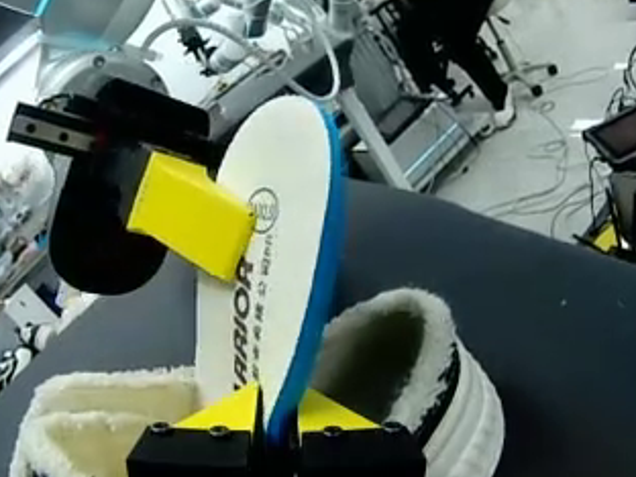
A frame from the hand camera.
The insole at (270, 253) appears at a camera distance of 0.111 m.
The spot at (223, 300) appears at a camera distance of 0.125 m.
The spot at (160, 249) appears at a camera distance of 0.223 m.
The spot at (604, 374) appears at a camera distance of 0.119 m.
